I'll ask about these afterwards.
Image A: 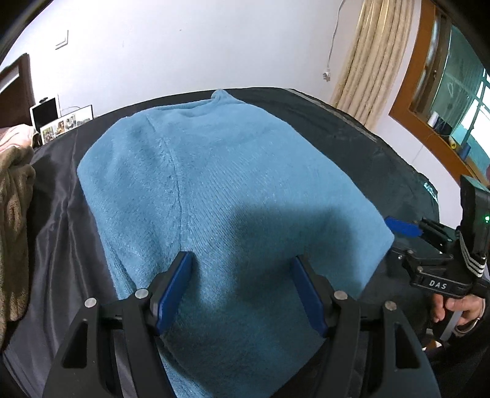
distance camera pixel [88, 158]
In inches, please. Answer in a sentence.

By my estimate, pixel [88, 158] is 5 inches from the camera.

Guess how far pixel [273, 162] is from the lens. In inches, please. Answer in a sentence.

The distance between the lens and pixel [273, 162] is 6 inches.

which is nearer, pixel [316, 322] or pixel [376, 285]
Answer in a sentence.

Looking at pixel [316, 322] and pixel [376, 285], the camera sits closer to pixel [316, 322].

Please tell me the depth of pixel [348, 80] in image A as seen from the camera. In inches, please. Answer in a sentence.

In camera coordinates, pixel [348, 80] in image A has a depth of 35 inches.

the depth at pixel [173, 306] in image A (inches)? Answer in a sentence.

The estimated depth of pixel [173, 306] in image A from the camera is 3 inches.

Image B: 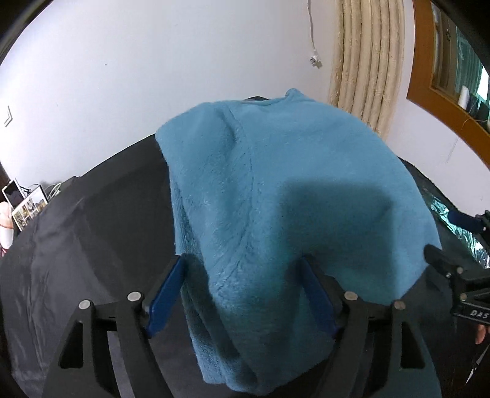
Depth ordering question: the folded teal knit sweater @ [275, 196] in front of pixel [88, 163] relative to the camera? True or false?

True.

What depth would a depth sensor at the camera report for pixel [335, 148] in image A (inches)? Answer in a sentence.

From the lens, pixel [335, 148] in image A is about 13 inches away.

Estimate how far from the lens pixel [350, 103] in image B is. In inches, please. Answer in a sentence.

From the lens, pixel [350, 103] in image B is about 29 inches away.

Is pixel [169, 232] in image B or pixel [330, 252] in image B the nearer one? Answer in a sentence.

In the comparison between pixel [169, 232] in image B and pixel [330, 252] in image B, the closer to the camera is pixel [330, 252] in image B.

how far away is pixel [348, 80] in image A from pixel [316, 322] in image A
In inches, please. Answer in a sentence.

Between pixel [316, 322] in image A and pixel [348, 80] in image A, the distance is 55 inches.

